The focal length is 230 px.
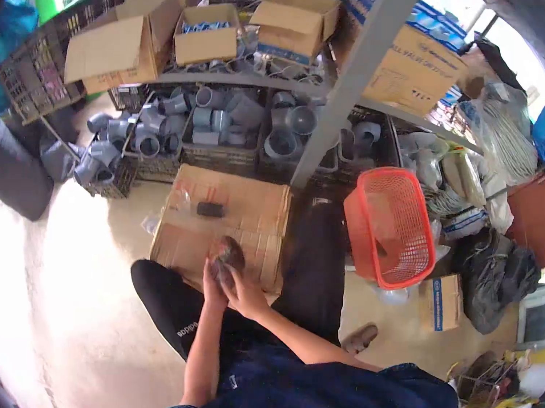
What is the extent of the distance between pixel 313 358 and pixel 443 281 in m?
1.013

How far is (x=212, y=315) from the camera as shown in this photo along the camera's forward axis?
0.487 m

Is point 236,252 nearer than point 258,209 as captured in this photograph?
Yes

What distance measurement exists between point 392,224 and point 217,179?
76.3 centimetres

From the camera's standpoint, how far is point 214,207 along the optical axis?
33.97 inches

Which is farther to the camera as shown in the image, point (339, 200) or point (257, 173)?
point (339, 200)

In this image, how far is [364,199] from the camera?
765 millimetres

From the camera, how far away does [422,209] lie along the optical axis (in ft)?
2.532

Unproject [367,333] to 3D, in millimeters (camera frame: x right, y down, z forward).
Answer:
(478, 678, 945)

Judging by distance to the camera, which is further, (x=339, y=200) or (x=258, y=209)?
(x=339, y=200)

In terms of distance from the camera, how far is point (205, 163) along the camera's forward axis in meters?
0.966

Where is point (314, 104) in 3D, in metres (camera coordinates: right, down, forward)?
(0.186, -0.450, 0.928)

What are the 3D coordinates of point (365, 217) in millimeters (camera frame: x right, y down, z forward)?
(334, 50, 767)

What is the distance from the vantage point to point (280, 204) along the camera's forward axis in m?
0.887

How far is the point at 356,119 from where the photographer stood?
3.840ft

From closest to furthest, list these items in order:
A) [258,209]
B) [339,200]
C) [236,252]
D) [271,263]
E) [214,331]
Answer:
[214,331], [236,252], [271,263], [258,209], [339,200]

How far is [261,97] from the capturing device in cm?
95.9

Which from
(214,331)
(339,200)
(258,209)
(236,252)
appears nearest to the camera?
(214,331)

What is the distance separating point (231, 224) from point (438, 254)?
1070 mm

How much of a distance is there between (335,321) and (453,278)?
73.5 centimetres

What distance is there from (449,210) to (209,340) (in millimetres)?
1425

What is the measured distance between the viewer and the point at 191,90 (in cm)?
96.2

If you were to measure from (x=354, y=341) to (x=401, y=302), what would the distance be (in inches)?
13.64
